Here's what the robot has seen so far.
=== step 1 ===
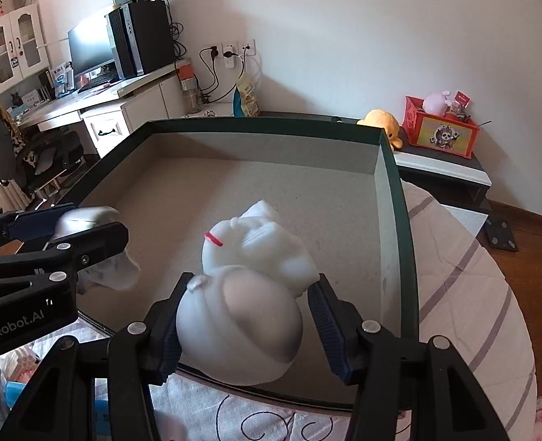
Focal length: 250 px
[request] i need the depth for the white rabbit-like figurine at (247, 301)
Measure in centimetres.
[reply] 7.9
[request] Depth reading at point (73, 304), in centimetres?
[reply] 7.1
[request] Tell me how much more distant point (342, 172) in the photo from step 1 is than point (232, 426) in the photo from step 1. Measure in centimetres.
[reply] 15.2
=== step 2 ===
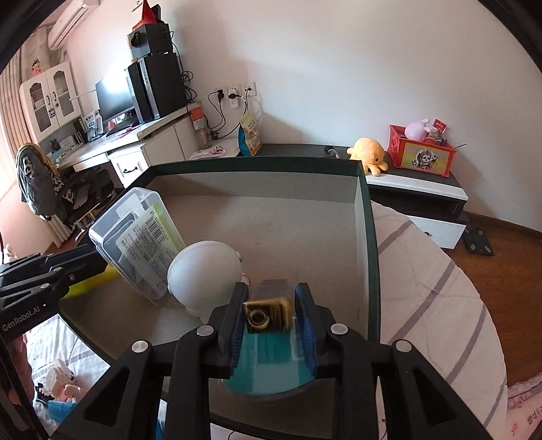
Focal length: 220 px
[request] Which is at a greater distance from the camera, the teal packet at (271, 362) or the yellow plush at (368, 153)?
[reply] yellow plush
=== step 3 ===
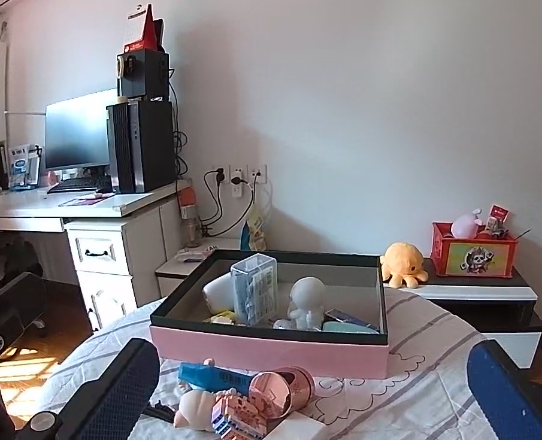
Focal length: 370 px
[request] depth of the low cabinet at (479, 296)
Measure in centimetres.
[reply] 112.2
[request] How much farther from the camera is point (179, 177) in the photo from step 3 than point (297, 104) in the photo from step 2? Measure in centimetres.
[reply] 64.6
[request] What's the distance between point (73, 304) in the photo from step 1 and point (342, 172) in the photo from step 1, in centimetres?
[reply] 25.3
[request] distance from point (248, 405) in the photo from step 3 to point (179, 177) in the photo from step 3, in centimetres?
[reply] 148.2
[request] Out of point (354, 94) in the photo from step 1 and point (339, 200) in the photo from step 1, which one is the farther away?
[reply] point (354, 94) in the photo from step 1
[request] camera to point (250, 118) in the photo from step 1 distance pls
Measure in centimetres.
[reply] 24.6
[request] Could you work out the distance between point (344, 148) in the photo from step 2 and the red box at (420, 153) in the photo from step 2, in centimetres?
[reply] 40.3
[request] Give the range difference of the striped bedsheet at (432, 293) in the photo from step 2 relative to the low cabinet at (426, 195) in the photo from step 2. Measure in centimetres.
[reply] -63.3
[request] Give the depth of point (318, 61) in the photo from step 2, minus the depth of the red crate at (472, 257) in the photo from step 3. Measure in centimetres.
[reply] -39.3
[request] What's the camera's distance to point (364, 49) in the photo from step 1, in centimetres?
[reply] 87.3
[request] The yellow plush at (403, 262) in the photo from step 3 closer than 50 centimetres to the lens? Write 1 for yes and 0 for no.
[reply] 0
